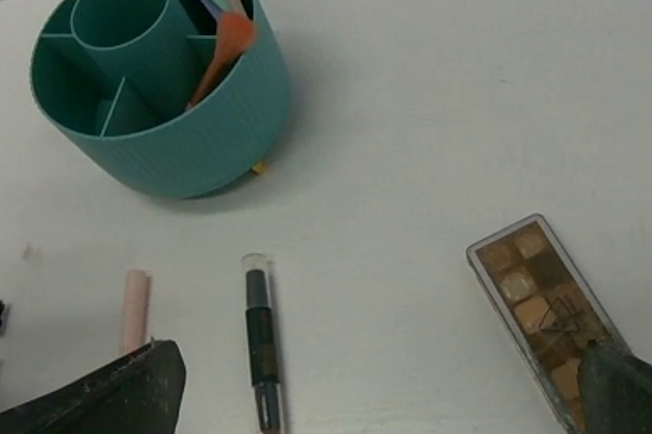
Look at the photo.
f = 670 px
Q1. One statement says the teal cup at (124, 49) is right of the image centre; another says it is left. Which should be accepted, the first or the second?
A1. the second

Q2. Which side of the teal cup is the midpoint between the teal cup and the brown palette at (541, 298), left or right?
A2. right

